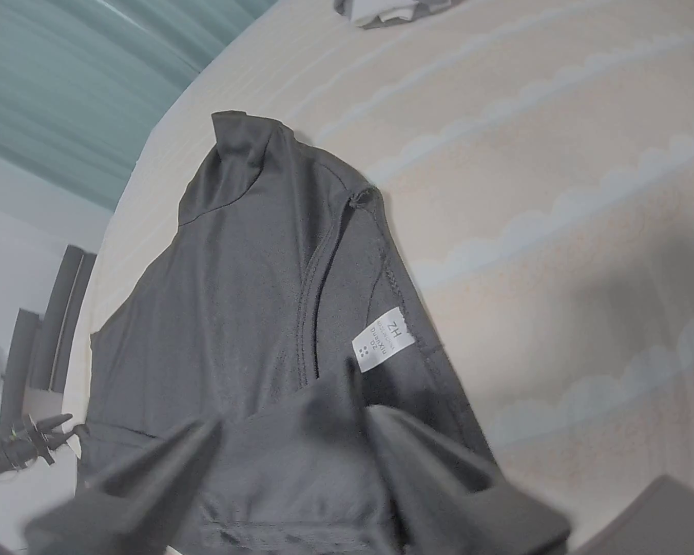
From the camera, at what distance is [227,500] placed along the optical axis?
12.9 cm

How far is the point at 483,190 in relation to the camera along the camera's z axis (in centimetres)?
13.4

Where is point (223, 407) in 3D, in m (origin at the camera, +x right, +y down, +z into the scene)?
(-0.084, 0.094, 0.162)

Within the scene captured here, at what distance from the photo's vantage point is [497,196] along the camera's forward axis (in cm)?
12.9

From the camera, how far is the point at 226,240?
0.23 meters

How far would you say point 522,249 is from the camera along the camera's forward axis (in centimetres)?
11.6

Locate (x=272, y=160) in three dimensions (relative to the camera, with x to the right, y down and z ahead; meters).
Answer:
(-0.063, -0.105, 0.219)

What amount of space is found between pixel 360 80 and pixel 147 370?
0.37 metres

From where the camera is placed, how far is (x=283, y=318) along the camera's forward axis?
0.17m

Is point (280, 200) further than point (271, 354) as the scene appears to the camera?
Yes

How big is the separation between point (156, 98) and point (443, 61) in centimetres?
175.2

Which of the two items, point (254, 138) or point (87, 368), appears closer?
point (254, 138)

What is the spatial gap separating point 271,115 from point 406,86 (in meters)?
0.17

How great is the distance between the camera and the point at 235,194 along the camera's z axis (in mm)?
244

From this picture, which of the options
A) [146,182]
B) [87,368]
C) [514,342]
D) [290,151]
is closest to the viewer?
[514,342]

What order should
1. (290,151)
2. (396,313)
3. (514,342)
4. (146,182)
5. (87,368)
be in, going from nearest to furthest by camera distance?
(514,342) < (396,313) < (290,151) < (87,368) < (146,182)

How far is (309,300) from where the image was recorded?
0.16 meters

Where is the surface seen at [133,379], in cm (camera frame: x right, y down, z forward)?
(-25.5, 12.8, 24.4)

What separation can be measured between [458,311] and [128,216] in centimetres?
83.4

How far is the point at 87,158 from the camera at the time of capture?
1300mm

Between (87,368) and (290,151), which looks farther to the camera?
(87,368)

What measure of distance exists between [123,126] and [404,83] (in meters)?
2.00

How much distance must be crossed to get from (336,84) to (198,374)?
0.987 feet
